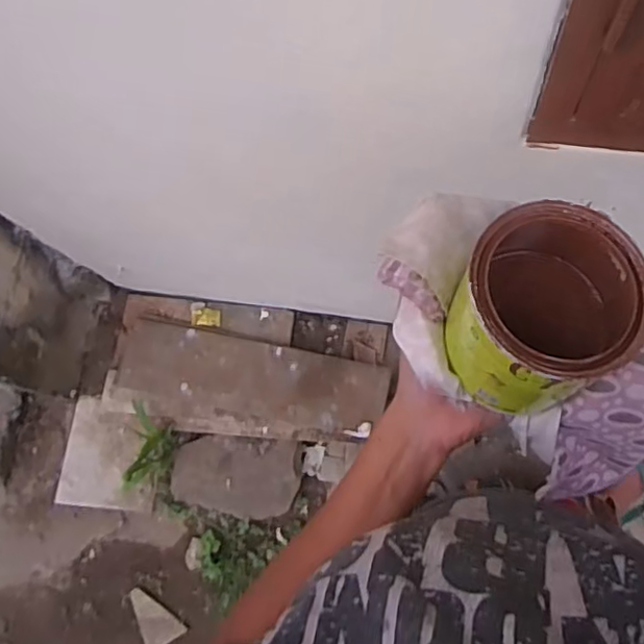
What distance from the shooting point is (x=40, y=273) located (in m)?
1.324

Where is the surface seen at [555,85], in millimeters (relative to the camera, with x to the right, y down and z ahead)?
(207, -209, 498)

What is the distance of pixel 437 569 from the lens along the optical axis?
1.050 feet

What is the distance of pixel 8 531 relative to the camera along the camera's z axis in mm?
1551

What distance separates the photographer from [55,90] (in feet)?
3.385

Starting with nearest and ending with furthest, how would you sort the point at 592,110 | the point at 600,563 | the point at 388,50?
the point at 600,563
the point at 592,110
the point at 388,50

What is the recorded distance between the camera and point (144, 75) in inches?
42.50

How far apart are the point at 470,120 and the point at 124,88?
0.620 meters

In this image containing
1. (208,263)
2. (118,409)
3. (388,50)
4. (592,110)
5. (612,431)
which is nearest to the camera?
(612,431)

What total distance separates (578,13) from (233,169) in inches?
35.57

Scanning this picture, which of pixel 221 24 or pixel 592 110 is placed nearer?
pixel 592 110

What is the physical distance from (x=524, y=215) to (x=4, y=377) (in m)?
1.199

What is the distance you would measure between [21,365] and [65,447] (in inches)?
11.96

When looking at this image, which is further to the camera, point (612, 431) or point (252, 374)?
point (252, 374)

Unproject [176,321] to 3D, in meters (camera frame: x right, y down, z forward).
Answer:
(-0.334, -0.018, 1.528)

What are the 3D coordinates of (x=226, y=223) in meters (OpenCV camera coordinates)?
(-0.197, -0.220, 1.325)

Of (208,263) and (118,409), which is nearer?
(208,263)

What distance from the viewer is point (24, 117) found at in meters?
1.037

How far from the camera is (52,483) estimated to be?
155.6 cm

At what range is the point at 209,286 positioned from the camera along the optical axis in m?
1.439

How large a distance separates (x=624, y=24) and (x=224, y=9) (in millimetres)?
834

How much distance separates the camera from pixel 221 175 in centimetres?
123.6

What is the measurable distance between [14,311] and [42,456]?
0.434 metres
